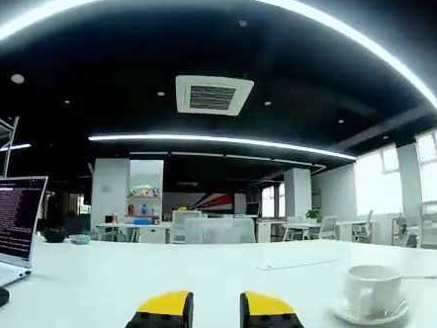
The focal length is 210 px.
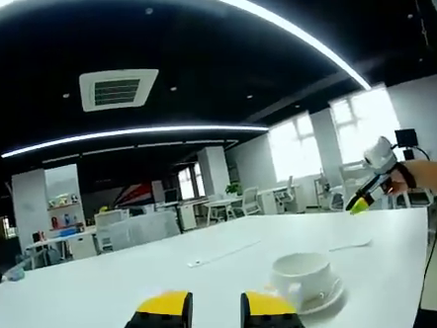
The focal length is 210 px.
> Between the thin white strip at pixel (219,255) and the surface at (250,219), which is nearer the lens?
The thin white strip at pixel (219,255).
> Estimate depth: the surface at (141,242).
Approximately 1.13 m.
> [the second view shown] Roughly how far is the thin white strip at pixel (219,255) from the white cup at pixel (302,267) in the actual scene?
Approximately 0.38 m.
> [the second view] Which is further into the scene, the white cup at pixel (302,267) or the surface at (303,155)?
The surface at (303,155).
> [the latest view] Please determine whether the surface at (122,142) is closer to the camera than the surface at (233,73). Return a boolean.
False
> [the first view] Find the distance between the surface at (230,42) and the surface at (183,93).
Approximately 0.95 m.
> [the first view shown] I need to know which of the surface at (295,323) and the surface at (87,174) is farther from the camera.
The surface at (87,174).
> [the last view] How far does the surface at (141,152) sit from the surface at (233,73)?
Approximately 3.59 m.
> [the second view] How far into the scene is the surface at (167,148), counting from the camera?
Approximately 5.82 m.
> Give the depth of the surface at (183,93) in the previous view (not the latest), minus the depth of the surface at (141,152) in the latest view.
-2.90 m.
